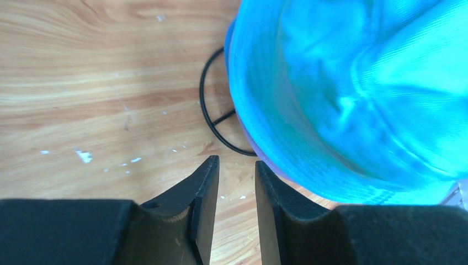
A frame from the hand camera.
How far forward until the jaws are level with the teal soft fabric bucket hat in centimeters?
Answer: 0.5 cm
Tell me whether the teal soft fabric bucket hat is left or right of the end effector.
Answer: right
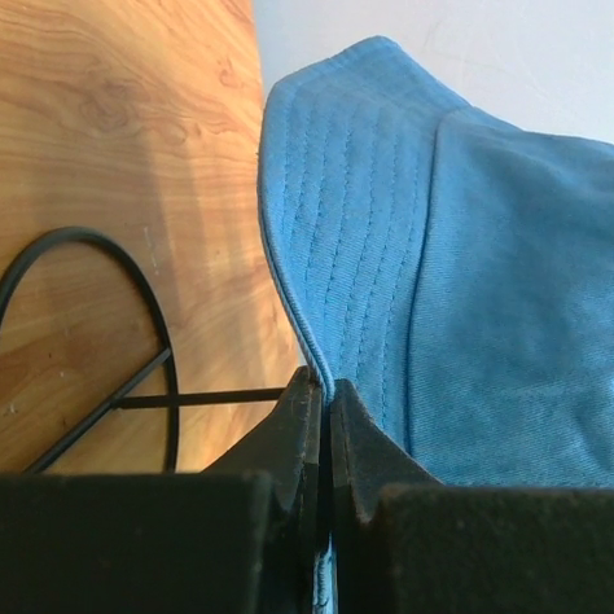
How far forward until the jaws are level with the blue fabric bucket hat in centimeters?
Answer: 3.2 cm
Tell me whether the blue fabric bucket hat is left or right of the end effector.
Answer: right
